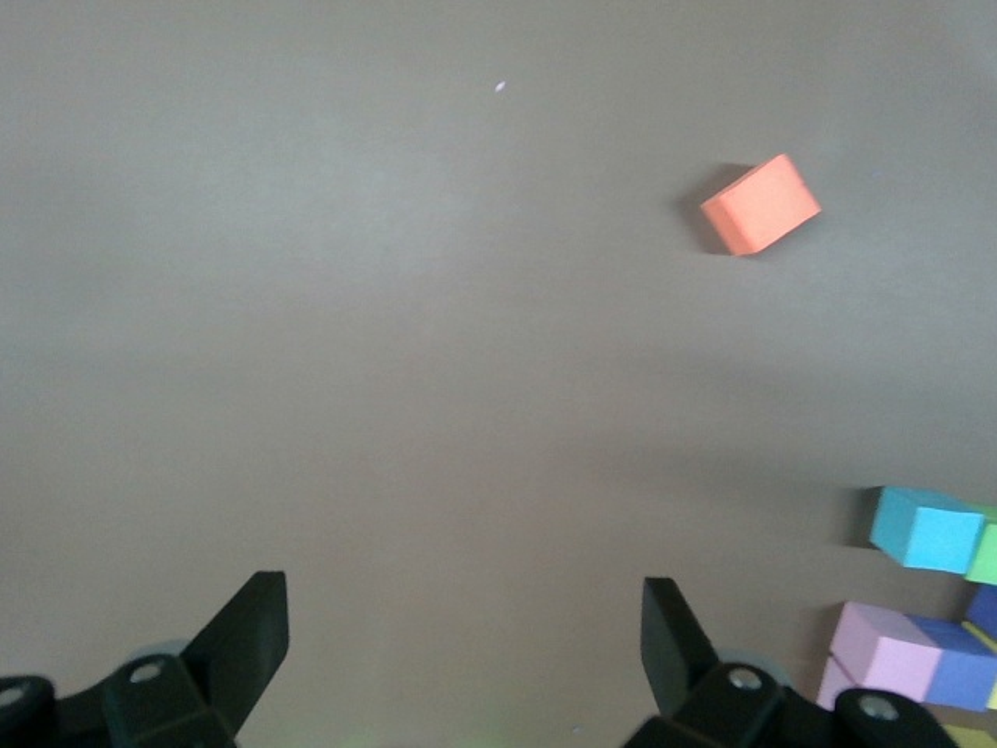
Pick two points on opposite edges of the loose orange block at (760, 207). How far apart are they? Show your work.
Physical size: about 6.3 cm
Edges: (740, 178), (781, 239)
Size in the image = sqrt((781 - 740)^2 + (239 - 178)^2) = 73 px
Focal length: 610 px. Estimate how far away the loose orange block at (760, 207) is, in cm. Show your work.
Distance = focal length * physical size / size in the image = 610 * 6.3 / 73 = 52.6 cm
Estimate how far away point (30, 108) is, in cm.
59.2
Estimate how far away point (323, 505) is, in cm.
64.7
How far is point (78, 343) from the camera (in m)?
0.631
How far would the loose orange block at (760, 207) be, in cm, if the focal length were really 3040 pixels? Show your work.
Distance = focal length * physical size / size in the image = 3040 * 6.3 / 73 = 262.4 cm
